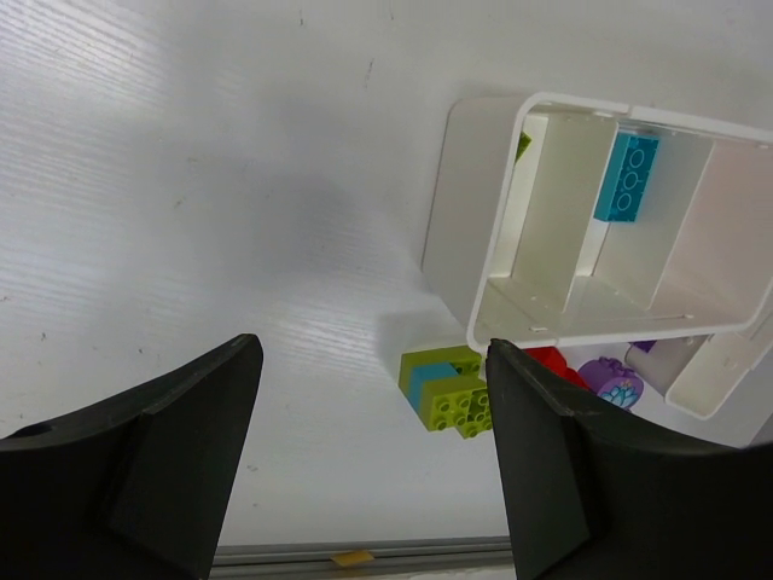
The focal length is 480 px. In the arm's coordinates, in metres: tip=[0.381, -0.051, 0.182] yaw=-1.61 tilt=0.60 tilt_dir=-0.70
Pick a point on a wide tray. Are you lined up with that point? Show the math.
Wide tray: at (460, 218)
Spot straight below the gripper: (271, 218)
Error right in the picture ~ 0.102 m
Error up in the picture ~ 0.003 m
Picture right, in the arm's axes = (cos(yaw), sin(yaw)) = (cos(-1.61), sin(-1.61)) = (-0.039, -0.999)
Picture up, in the arm's axes = (-sin(yaw), cos(yaw)) = (0.999, -0.039)
Move = error right * picture right + error up * picture up = 0.102 * (-0.039, -0.999) + 0.003 * (0.999, -0.039) = (-0.001, -0.102) m
New position = tip + move = (0.381, -0.051) + (-0.001, -0.102) = (0.380, -0.153) m
Length of the move = sqrt((-0.001)**2 + (-0.102)**2) = 0.102 m
Lined up (within 0.02 m)? 0.102 >= 0.02, so no
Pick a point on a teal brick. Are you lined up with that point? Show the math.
Teal brick: at (628, 175)
Spot straight below the gripper: (271, 218)
Error right in the picture ~ 0.258 m
Error up in the picture ~ 0.014 m
Picture right, in the arm's axes = (cos(yaw), sin(yaw)) = (cos(-1.61), sin(-1.61)) = (-0.039, -0.999)
Picture up, in the arm's axes = (-sin(yaw), cos(yaw)) = (0.999, -0.039)
Move = error right * picture right + error up * picture up = 0.258 * (-0.039, -0.999) + 0.014 * (0.999, -0.039) = (0.004, -0.258) m
New position = tip + move = (0.381, -0.051) + (0.004, -0.258) = (0.385, -0.309) m
Length of the move = sqrt(0.004**2 + (-0.258)**2) = 0.258 m
Lined up (within 0.02 m)? 0.258 >= 0.02, so no
